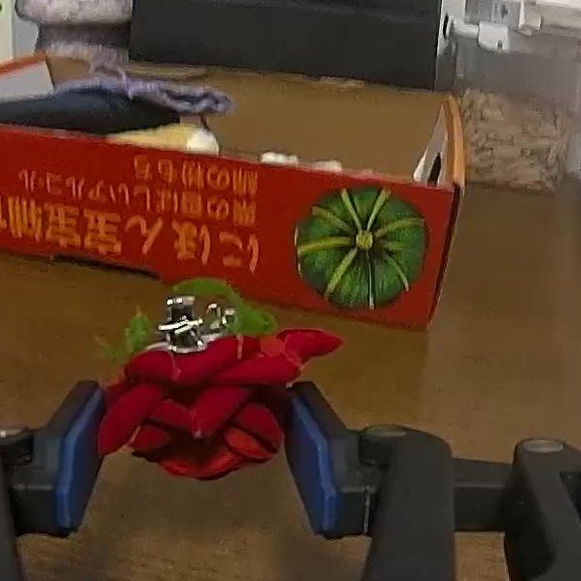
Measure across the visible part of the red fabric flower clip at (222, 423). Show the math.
Real size ~ 2.6 cm
Edges: (213, 340), (228, 472)
Apparent size = sqrt((228 - 213)**2 + (472 - 340)**2) = 133 px
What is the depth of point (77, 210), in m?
0.356
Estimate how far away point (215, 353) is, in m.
0.132
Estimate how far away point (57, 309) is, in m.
0.331
